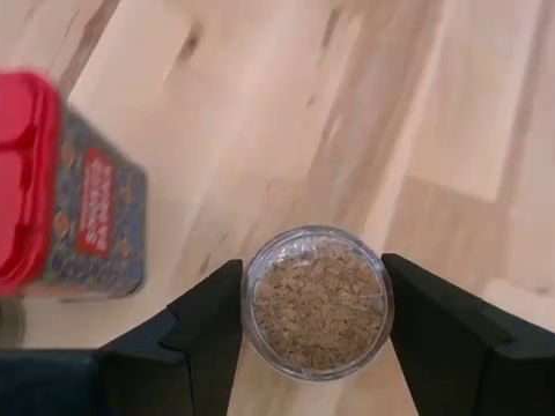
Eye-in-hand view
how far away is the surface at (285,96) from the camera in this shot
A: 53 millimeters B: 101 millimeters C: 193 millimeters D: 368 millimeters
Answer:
C
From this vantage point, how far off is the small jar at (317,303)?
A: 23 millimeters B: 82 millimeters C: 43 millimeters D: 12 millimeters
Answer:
B
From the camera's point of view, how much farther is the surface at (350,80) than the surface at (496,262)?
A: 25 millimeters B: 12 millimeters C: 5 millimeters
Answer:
A
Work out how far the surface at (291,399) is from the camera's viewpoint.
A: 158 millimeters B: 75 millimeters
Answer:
A
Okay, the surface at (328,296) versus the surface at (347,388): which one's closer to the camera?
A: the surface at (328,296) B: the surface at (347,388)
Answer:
A
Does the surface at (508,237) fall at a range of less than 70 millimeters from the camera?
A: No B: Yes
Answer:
A
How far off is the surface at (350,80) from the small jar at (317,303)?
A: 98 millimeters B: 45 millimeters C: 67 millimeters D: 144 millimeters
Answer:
D
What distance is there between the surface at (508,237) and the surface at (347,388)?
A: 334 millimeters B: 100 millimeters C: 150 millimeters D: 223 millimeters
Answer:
B
